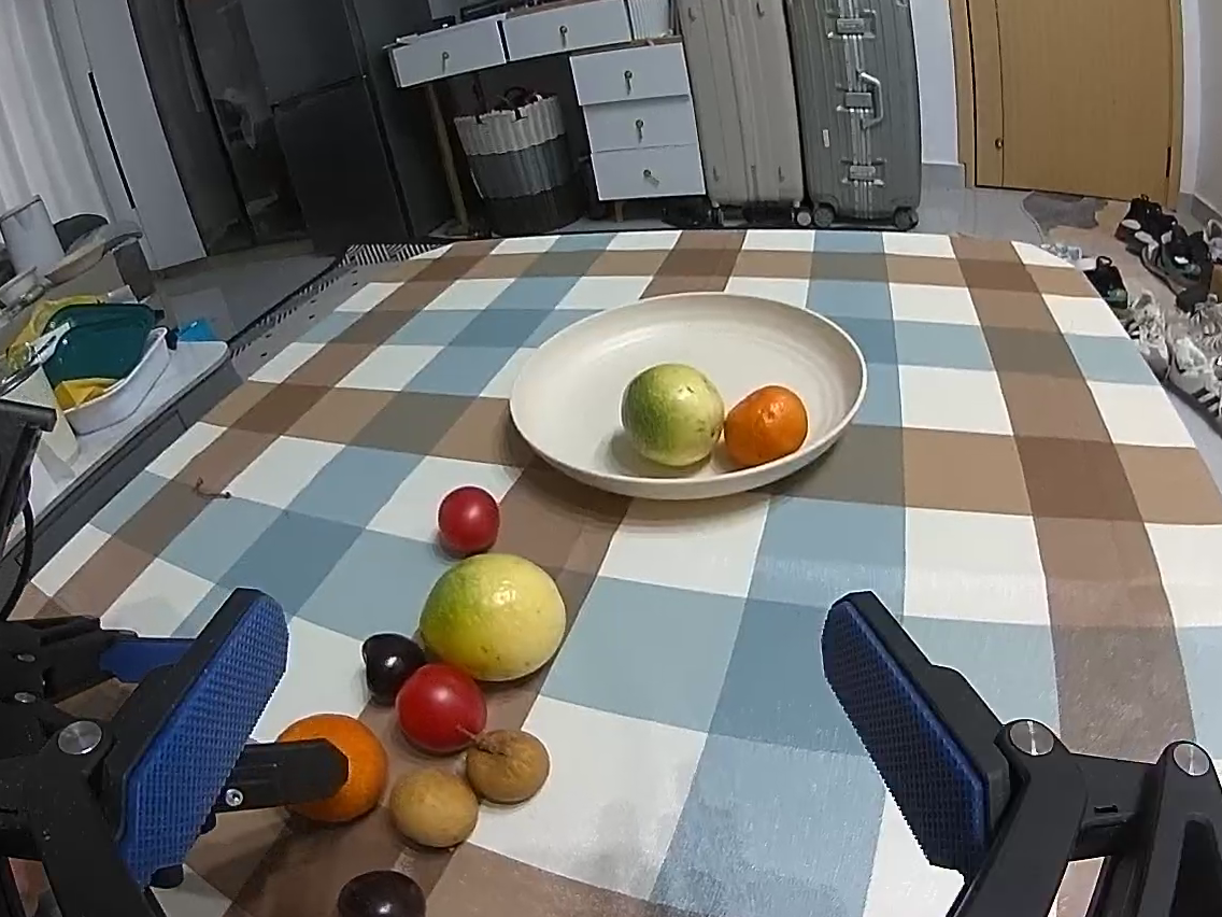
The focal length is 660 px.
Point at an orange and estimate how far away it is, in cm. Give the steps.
Location: (766, 425)
Edge pixels: (724, 438), (806, 411)
Size in the image = √((806 − 724)² + (438 − 411)²) = 86 px
Real size ≈ 4.1 cm
Depth = focal length × real size / size in the image = 660 × 4.1 / 86 = 31.5 cm
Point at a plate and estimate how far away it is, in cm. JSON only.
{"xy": [748, 343], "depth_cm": 40.6}
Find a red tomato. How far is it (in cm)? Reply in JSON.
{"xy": [443, 713], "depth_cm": 20.5}
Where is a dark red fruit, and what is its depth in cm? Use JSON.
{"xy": [383, 906], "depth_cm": 15.0}
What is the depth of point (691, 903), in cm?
15.6
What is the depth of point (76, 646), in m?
0.183
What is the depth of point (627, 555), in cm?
28.7
